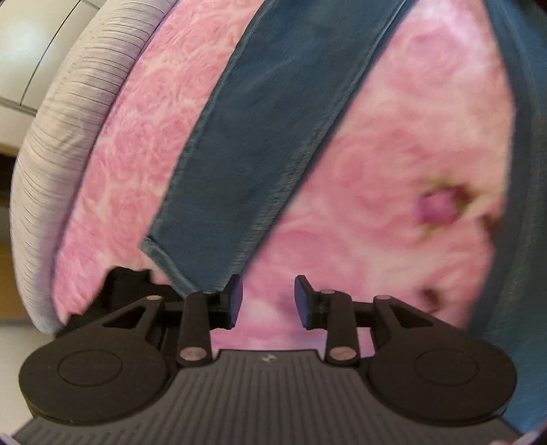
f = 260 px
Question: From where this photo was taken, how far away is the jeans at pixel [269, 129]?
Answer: 23.2 centimeters

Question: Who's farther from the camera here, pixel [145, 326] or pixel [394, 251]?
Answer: Pixel [394, 251]

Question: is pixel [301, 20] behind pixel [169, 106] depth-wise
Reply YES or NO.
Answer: NO

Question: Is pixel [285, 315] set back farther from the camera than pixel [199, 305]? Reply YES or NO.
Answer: YES

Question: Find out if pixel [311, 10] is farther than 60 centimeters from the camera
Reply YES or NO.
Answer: NO

